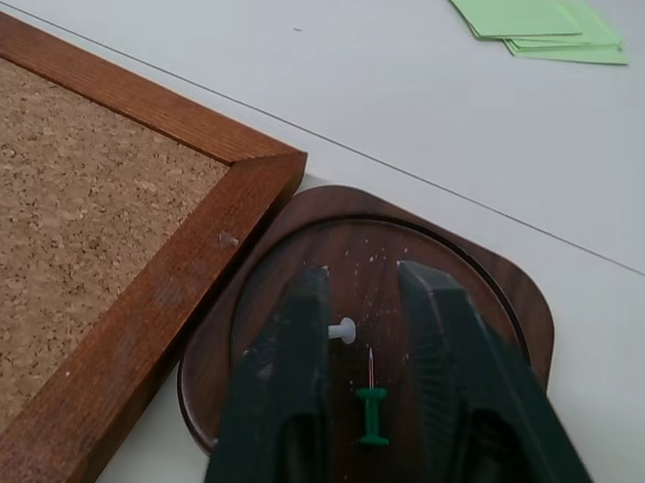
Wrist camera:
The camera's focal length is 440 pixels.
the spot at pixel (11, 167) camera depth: 13 cm
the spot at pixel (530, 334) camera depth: 13 cm
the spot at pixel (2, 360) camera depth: 10 cm
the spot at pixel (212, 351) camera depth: 11 cm
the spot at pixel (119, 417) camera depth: 10 cm
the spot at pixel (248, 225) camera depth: 13 cm
